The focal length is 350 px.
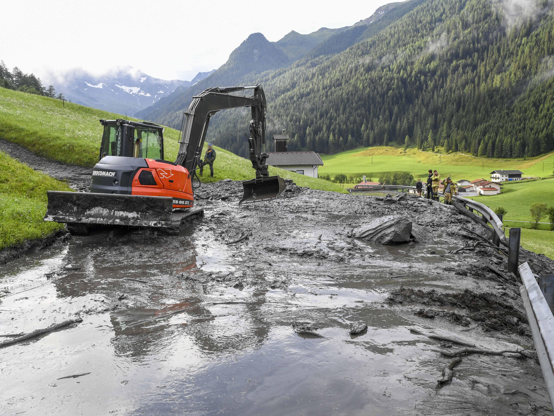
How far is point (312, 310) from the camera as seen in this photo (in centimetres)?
573

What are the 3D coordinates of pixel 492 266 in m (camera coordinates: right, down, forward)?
(5.35, 1.45, 8.56)

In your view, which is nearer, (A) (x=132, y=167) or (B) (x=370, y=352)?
(B) (x=370, y=352)

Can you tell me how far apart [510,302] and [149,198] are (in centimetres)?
854

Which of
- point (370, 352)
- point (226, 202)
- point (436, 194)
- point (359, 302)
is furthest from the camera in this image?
point (436, 194)

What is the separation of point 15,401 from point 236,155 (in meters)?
41.7

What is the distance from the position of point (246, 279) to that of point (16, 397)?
4.17 meters

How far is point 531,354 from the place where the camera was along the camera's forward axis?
4461mm

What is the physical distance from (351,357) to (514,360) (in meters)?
2.05

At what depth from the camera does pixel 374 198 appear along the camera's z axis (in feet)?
67.7

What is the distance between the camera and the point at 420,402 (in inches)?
138

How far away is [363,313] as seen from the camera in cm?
566

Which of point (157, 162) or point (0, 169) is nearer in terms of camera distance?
point (157, 162)

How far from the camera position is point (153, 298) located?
6.07m

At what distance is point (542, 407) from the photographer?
3443 millimetres

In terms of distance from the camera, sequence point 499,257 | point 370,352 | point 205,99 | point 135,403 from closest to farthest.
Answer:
point 135,403 < point 370,352 < point 499,257 < point 205,99

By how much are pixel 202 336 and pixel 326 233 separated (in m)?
7.39

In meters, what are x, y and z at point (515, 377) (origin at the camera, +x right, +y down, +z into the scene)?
(2.75, 1.95, 3.98)

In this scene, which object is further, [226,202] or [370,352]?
[226,202]

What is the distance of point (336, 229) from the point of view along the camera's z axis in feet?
40.1

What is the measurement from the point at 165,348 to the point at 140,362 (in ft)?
1.26

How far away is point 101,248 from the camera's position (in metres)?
9.14

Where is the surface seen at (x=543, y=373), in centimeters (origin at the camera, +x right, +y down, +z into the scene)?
(191, 119, 248)
